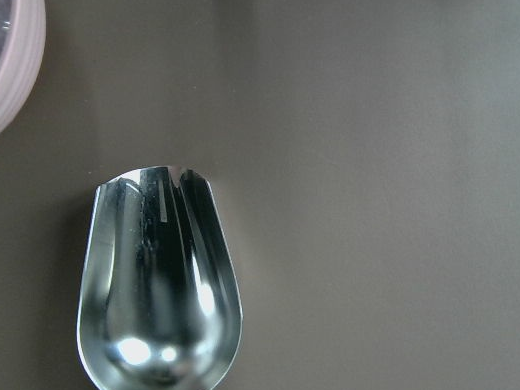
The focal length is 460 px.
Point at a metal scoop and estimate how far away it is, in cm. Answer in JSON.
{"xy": [159, 324], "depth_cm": 28.9}
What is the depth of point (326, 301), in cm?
32.0
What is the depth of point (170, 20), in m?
0.304
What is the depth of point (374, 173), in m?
0.317
